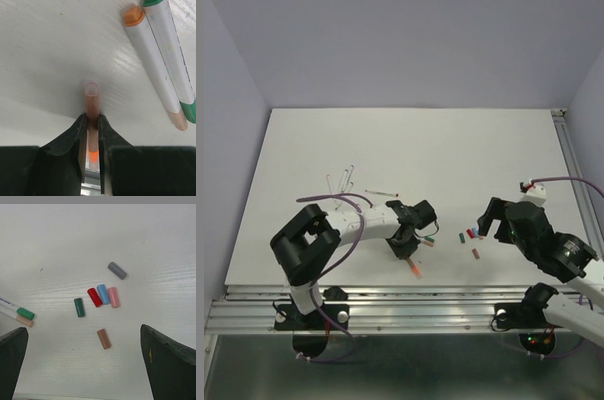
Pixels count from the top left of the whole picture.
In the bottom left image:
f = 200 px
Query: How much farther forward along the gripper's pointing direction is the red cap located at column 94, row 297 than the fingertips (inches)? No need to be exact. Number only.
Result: 5
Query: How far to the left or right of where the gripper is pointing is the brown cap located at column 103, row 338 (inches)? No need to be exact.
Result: right by 1
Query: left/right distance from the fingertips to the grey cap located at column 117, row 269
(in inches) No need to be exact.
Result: right by 2
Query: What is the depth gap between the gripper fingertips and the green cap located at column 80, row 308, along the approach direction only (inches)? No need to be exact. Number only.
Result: 5
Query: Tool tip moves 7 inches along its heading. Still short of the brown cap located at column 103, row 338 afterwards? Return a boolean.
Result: False
